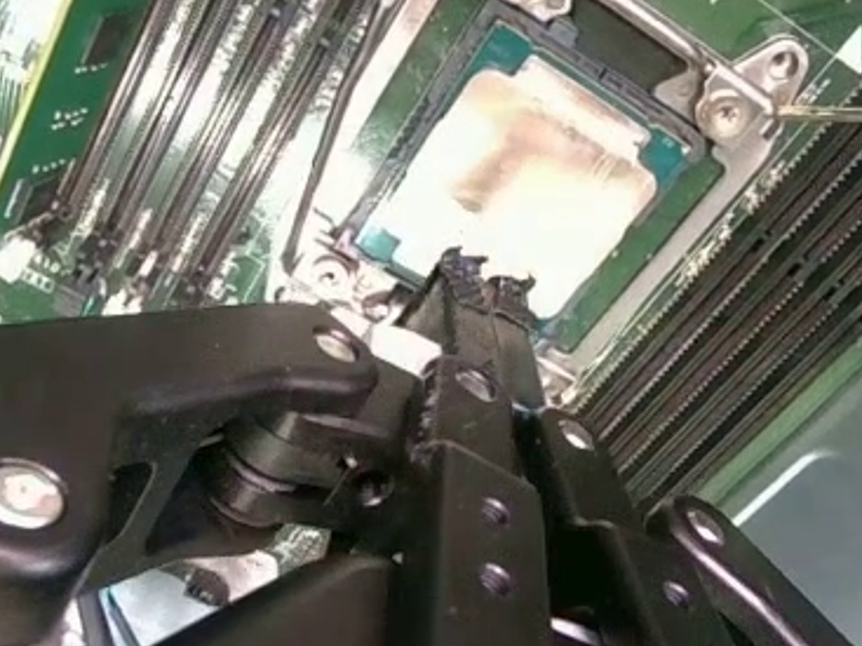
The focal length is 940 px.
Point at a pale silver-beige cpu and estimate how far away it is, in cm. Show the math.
Position in the image: (553, 172)
Edge pixels: (429, 134), (609, 253)
Apparent size = √((609 - 429)² + (253 - 134)²) = 216 px
Actual size ≈ 4.3 cm
Distance from the camera = focal length × actual size / apparent size = 940 × 4.3 / 216 = 18.7 cm
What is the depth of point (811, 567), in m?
0.199
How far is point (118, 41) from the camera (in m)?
0.163
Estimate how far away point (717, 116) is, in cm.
17.4
